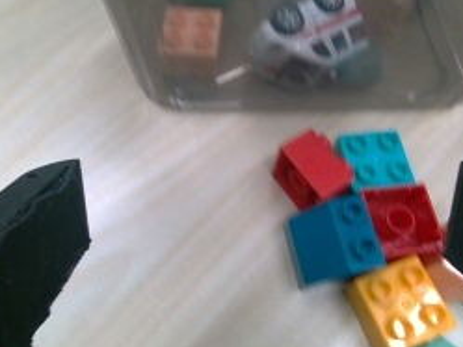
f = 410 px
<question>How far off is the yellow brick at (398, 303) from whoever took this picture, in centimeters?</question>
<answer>Close to 16.8 cm.</answer>
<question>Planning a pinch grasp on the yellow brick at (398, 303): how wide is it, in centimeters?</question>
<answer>Close to 3.5 cm.</answer>
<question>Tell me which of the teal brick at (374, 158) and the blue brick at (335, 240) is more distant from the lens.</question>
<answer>The teal brick is deeper.</answer>
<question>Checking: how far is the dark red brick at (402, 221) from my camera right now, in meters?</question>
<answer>The camera is 0.186 m from the dark red brick at (402, 221).</answer>
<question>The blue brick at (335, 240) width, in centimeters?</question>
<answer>It's about 3.7 cm across.</answer>
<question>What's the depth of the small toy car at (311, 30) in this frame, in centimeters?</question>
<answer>It's 16.4 cm away.</answer>
